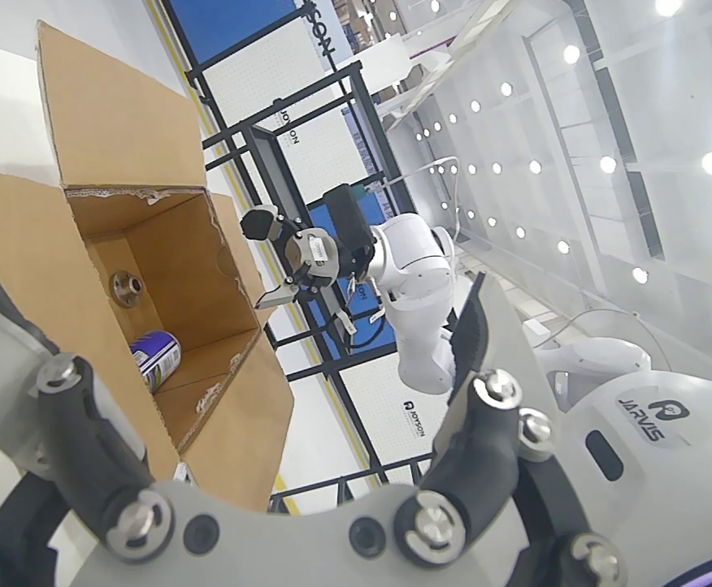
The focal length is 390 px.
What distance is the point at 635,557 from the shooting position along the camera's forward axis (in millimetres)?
384

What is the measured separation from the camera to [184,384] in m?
0.452

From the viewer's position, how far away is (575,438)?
1.680 feet

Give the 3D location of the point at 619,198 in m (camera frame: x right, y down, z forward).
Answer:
(3.059, -1.113, 4.899)

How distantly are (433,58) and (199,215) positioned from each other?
5659 mm

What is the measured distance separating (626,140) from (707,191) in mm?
938

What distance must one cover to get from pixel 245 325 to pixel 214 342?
0.057 m

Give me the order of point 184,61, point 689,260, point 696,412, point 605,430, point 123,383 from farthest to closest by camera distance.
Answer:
point 689,260, point 184,61, point 605,430, point 696,412, point 123,383

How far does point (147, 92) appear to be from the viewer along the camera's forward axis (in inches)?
14.68

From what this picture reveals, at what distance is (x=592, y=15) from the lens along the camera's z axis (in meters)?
4.224

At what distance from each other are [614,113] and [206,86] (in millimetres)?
4418

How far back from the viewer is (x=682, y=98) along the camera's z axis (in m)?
4.055

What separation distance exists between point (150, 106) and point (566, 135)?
224.88 inches

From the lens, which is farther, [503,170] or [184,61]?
[503,170]

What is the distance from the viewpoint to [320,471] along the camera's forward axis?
9.241 feet

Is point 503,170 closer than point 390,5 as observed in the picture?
No

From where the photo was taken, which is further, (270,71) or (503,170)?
(503,170)

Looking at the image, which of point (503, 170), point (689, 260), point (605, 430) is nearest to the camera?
point (605, 430)

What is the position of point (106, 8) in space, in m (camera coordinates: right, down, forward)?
(-1.468, -1.713, 1.934)

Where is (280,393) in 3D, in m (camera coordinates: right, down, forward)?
(-0.107, 0.142, 0.553)

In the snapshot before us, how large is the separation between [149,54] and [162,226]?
2585 millimetres

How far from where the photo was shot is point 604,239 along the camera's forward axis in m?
5.346

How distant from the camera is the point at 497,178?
6280 millimetres
